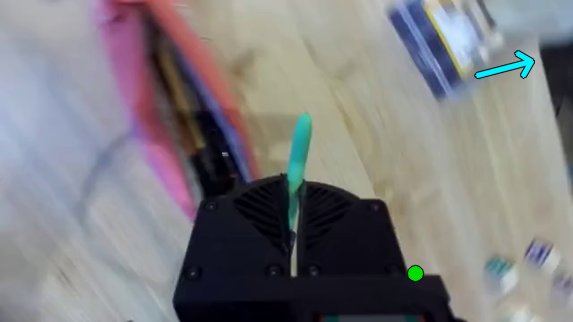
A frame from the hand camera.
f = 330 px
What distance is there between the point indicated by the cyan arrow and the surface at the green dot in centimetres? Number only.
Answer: 34.4
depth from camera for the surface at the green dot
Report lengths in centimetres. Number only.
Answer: 45.9
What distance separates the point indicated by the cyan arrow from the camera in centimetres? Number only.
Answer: 46.6
